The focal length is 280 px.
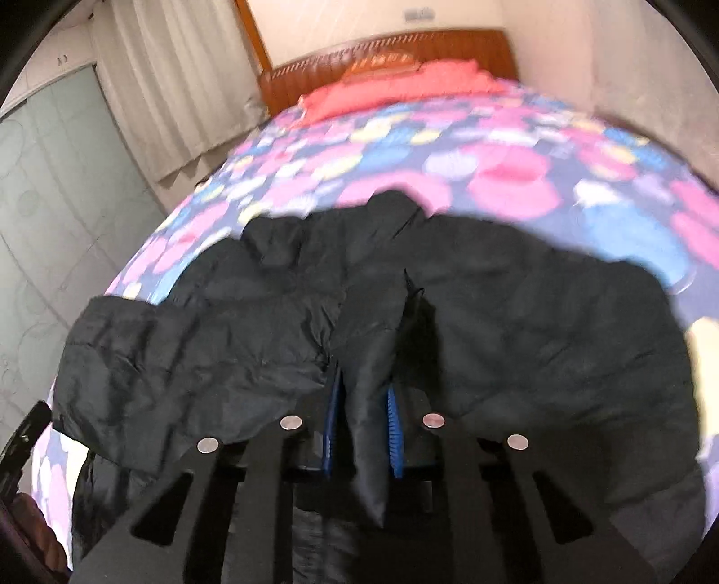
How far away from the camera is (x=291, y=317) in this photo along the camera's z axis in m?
0.19

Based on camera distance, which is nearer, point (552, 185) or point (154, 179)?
point (552, 185)

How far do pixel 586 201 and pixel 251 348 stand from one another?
378 mm

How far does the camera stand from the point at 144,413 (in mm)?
152

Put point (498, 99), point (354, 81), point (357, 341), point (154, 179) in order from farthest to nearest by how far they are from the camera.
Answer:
1. point (154, 179)
2. point (354, 81)
3. point (498, 99)
4. point (357, 341)

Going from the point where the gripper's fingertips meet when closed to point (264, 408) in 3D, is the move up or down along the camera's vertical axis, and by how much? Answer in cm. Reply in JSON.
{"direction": "down", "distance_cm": 2.7}

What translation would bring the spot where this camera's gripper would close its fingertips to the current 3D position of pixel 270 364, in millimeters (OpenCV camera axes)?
(-61, 4, 41)

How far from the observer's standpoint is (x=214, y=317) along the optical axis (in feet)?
0.69

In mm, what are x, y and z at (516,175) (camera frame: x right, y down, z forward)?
(200, -165, 294)

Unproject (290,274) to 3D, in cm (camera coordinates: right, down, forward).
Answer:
(-6.5, -2.4, 23.9)

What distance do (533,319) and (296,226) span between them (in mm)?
236

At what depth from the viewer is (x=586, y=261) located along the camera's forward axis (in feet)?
0.53

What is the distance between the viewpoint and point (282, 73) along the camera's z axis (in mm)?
1142

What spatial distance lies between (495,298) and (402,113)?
0.78 metres

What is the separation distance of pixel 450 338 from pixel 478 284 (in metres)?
0.05

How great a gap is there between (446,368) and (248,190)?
0.58m

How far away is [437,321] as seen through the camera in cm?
17.5

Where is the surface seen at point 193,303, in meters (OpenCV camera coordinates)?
(-0.170, 0.001, 0.238)

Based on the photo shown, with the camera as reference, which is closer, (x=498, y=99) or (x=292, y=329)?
(x=292, y=329)

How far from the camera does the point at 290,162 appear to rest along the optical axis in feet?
1.98

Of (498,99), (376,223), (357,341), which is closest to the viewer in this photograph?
(357,341)

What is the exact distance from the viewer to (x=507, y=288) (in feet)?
0.57

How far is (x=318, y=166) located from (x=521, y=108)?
2.076 feet

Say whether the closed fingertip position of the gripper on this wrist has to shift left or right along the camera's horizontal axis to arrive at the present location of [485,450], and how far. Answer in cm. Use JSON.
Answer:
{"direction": "right", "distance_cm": 3.4}

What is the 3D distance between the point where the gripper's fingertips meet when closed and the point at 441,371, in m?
0.05

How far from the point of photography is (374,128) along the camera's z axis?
622mm

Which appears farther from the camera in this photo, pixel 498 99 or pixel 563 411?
pixel 498 99
